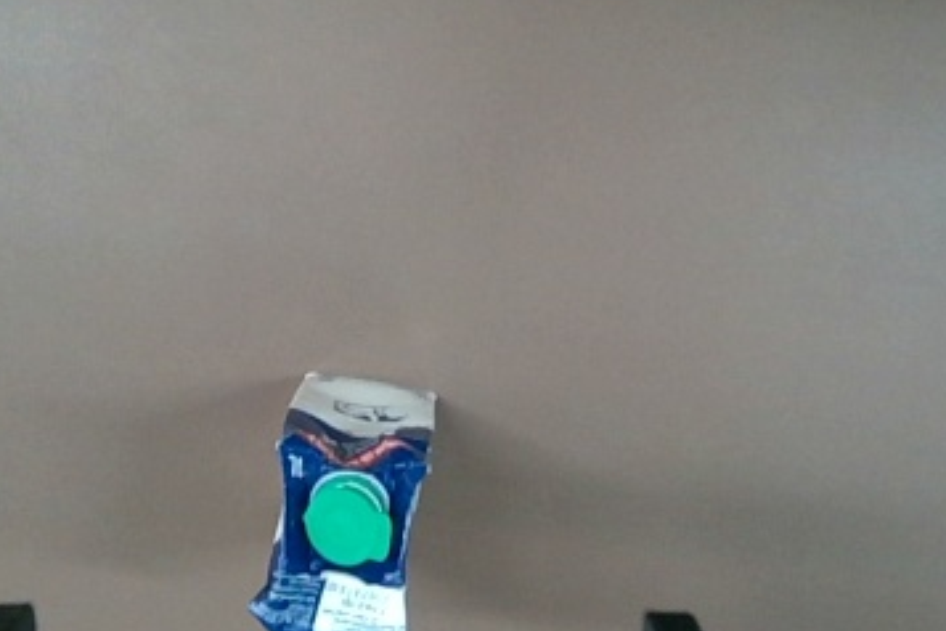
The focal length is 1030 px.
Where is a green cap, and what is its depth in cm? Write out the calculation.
Position in the image: (348, 523)
Edge pixels: (348, 473), (348, 566)
Apparent span = 566 - 473 = 93 px
Actual span ≈ 3.6 cm
Distance from the camera = focal length · actual span / apparent span = 1030 · 3.6 / 93 = 39.9 cm
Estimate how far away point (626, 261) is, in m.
0.584
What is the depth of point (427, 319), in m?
0.585
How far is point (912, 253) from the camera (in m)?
0.584
